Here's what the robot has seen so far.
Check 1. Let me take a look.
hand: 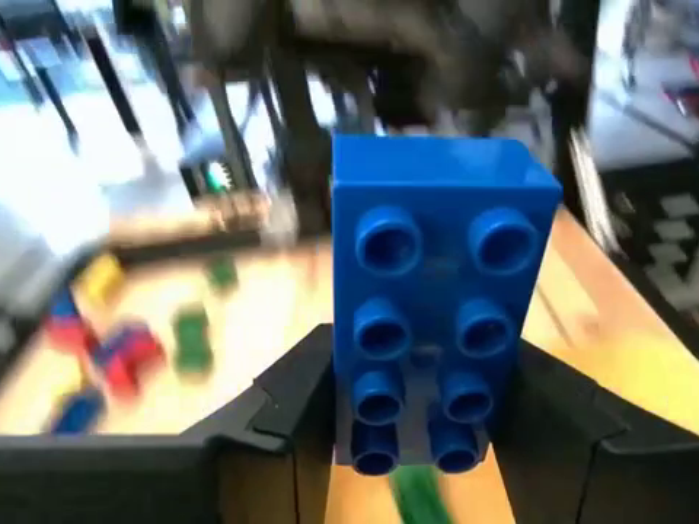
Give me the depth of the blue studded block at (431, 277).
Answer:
7.3 cm.
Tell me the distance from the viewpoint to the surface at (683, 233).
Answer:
69.4 cm.
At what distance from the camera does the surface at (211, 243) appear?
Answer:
72.4 cm.
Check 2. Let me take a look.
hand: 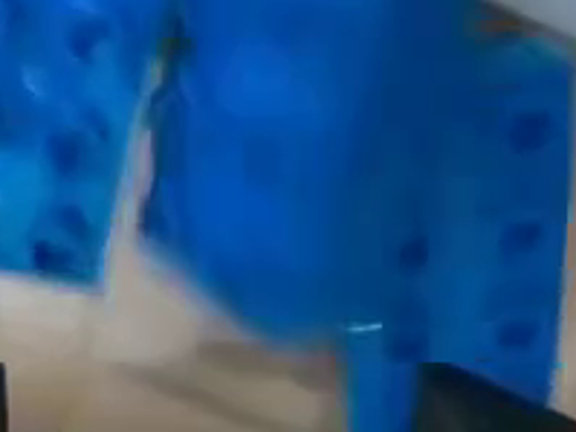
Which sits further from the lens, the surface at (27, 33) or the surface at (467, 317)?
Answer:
The surface at (467, 317).
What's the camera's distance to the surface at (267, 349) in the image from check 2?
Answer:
18.2 cm.
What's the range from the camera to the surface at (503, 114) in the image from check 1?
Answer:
20.2 cm.
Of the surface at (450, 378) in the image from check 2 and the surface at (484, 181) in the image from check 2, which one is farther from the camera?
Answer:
The surface at (484, 181) in the image from check 2.
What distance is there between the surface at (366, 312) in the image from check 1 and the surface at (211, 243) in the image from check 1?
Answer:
68.4 cm.
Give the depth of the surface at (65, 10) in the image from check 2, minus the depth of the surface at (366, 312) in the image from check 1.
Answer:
4.4 cm.
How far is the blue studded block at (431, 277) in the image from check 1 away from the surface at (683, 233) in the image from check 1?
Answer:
79.8 cm.
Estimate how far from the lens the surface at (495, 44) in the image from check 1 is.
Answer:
17.3 cm.
